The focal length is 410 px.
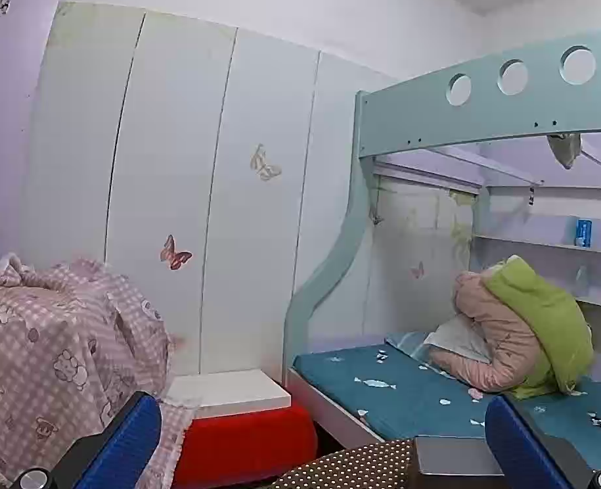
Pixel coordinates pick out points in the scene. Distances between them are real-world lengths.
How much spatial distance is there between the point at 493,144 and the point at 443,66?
0.549 meters

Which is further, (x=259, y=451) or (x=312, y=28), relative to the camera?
(x=312, y=28)

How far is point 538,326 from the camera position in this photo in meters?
1.350

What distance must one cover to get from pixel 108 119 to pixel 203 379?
3.518 feet

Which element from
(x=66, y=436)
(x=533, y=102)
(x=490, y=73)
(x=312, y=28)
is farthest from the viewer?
(x=312, y=28)

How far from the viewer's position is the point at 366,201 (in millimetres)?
1843

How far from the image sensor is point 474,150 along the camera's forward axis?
2.164 meters

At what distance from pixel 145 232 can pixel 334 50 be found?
1179mm

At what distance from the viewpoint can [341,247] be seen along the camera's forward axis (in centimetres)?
181.0

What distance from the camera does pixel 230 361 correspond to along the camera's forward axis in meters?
1.637

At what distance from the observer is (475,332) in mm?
1569

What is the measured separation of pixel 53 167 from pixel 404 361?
1.694 m

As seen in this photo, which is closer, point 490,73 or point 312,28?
point 490,73

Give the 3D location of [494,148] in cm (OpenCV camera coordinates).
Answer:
(113.0, -59.0, 213.4)

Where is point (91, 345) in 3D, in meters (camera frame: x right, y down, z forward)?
(-0.441, 0.200, 0.745)

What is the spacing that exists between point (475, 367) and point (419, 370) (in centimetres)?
26.9

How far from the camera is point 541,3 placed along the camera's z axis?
1.788m

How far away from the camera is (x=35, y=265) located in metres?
1.250

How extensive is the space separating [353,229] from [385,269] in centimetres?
28.6

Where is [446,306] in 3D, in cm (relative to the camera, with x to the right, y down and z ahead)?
(82.2, 34.2, 215.3)

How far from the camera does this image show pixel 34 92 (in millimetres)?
1174

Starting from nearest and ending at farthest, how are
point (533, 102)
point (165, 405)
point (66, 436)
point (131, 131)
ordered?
point (66, 436) → point (533, 102) → point (165, 405) → point (131, 131)

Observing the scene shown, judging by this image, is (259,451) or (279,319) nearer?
(259,451)
